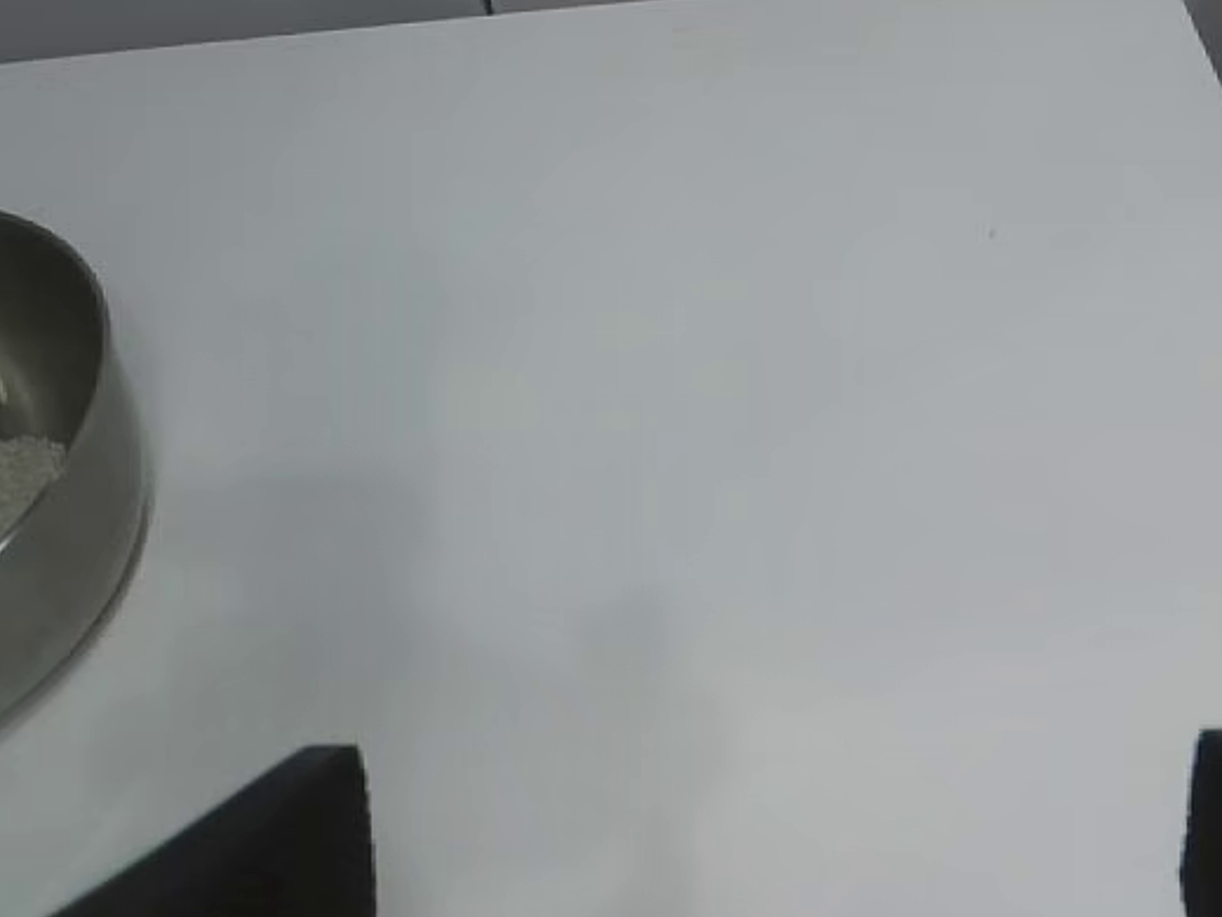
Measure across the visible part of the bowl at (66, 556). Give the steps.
Real size ≈ 13.3 cm
Edges: (71, 250), (71, 659)
Size in pixels = 659 − 250 = 409 px
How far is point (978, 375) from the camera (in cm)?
43.8
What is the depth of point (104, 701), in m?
0.362
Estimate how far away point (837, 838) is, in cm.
33.0
